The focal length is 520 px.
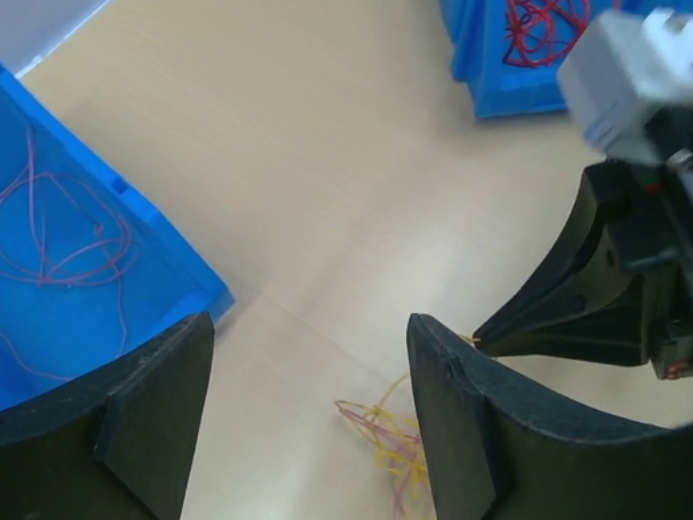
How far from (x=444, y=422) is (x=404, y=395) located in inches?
9.89

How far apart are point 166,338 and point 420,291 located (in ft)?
0.925

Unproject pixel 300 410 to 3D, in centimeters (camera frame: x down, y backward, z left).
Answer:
(10.2, -34.8, 3.1)

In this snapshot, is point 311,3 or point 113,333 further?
point 311,3

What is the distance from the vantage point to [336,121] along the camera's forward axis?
44.7 cm

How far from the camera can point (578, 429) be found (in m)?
0.066

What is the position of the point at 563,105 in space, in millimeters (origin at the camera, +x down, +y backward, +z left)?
(-124, -420, -173)

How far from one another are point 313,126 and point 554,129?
202 millimetres

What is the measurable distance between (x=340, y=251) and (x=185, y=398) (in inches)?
10.98

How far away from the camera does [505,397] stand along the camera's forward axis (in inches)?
3.31

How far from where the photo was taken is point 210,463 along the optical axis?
1.095ft

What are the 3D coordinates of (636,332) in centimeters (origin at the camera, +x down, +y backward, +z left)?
(3.2, -23.3, -12.9)

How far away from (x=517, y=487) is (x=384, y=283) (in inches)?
12.54

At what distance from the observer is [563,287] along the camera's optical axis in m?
0.226

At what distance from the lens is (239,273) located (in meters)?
0.390

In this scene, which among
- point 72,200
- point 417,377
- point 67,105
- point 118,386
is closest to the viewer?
point 118,386

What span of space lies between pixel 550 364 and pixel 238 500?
22.7 cm

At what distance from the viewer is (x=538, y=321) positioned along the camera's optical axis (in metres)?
0.239

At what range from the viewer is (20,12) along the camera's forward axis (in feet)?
1.492

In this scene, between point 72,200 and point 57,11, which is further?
point 57,11

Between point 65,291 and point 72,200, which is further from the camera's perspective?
point 72,200

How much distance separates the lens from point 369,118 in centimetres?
44.8

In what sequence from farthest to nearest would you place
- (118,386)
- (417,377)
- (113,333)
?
(113,333) → (417,377) → (118,386)
